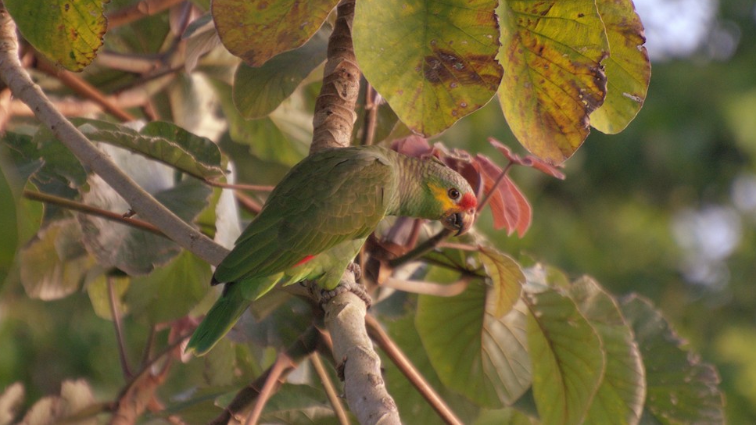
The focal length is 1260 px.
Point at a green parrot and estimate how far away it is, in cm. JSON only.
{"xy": [328, 225], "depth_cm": 140.5}
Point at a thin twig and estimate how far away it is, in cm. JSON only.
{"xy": [85, 146], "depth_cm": 120.6}
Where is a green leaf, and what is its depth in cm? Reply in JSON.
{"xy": [542, 33], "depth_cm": 118.3}
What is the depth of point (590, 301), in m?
1.531
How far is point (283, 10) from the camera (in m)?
1.181
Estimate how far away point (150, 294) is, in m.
1.556
